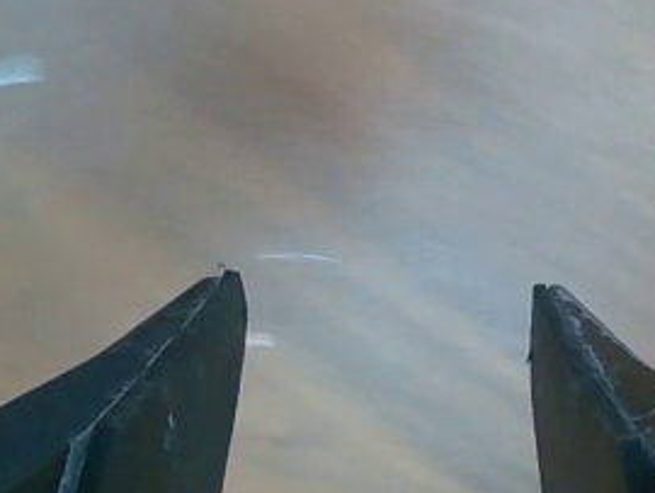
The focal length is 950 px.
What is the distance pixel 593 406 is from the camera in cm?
9.5

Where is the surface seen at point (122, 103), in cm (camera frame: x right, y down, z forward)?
(-4.9, -3.5, 23.0)

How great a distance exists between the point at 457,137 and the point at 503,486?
0.330 ft

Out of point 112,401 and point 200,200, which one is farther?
point 200,200

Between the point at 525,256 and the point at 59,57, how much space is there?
0.410ft

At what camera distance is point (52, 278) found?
244 millimetres

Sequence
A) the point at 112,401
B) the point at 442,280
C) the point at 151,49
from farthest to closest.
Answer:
the point at 442,280 > the point at 151,49 > the point at 112,401

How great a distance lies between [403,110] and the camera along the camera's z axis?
232mm

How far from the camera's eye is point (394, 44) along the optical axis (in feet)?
0.743

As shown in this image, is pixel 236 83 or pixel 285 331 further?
pixel 285 331

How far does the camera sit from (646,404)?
0.095 meters

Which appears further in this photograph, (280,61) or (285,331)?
(285,331)

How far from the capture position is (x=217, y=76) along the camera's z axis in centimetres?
22.9

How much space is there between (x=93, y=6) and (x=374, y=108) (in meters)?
0.070

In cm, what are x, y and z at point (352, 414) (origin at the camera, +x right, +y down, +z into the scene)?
(0.7, 4.4, 25.8)

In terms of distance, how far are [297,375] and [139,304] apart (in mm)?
44

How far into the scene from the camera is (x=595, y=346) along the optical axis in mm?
113

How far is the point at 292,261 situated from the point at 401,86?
0.172 ft

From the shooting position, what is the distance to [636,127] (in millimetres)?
234

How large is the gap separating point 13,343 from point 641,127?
0.551 feet

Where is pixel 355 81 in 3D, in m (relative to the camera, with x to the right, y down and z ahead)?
(0.007, -0.040, 0.229)

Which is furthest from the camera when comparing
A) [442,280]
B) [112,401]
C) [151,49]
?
[442,280]

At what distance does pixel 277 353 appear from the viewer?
25.2cm
